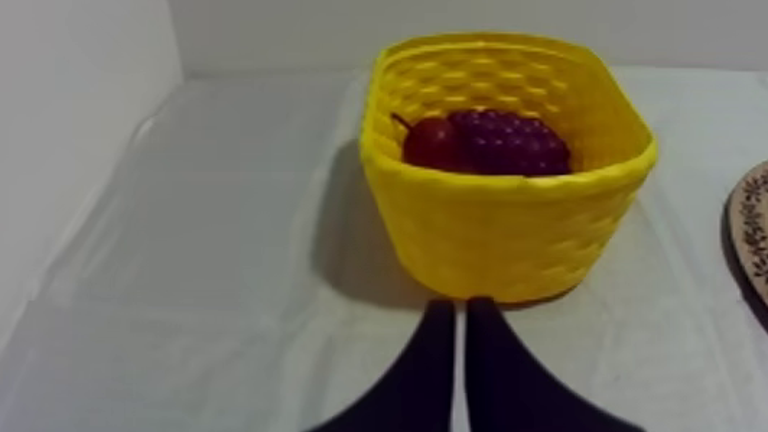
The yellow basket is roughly 17.3 centimetres across.
